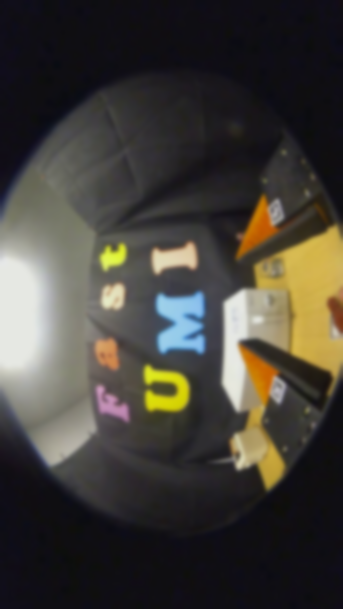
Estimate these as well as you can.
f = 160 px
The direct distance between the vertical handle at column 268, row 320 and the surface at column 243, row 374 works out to 7.2 inches.
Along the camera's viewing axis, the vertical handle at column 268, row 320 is 15.2 inches out.
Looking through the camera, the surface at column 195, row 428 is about 28.3 inches away.
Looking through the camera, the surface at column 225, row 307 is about 25.6 inches away.
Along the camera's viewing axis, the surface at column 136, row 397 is 33.3 inches out.
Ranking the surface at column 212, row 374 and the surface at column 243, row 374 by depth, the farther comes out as the surface at column 212, row 374.
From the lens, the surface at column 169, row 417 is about 30.5 inches away.
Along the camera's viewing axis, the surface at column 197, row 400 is 30.3 inches out.
